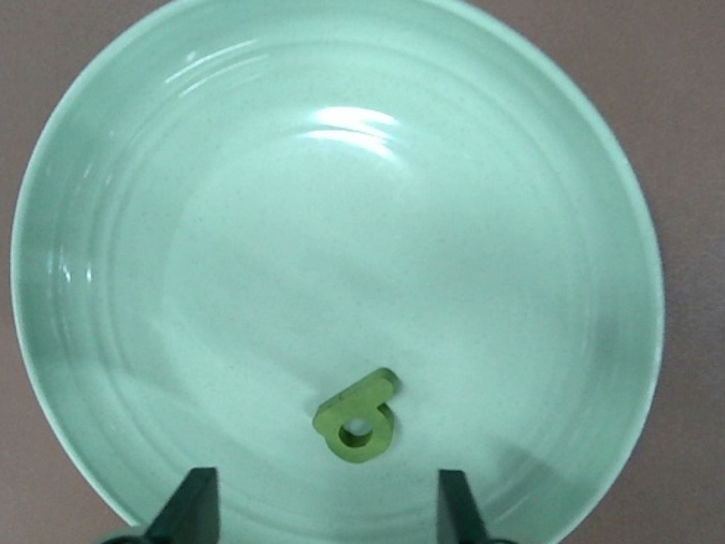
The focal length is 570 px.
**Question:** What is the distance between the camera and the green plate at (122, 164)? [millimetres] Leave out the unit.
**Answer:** 184

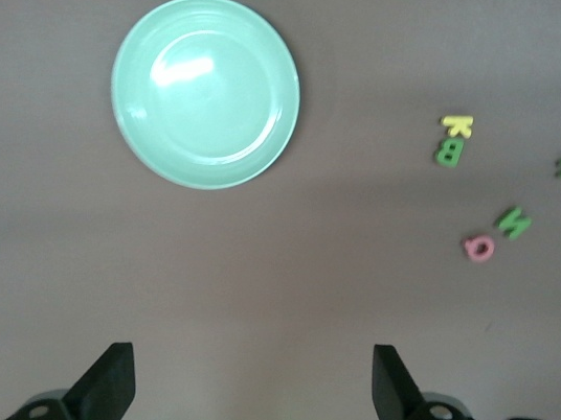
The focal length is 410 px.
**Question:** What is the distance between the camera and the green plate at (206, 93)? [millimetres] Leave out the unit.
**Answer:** 452

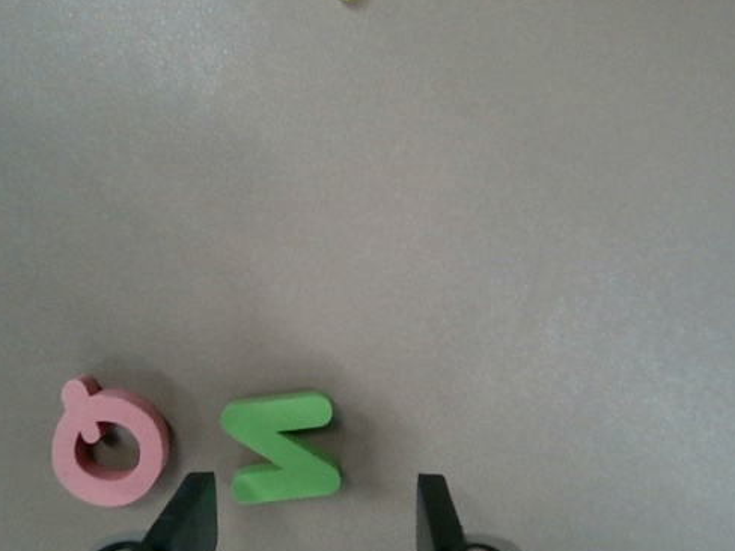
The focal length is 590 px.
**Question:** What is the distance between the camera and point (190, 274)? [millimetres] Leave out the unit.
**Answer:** 168

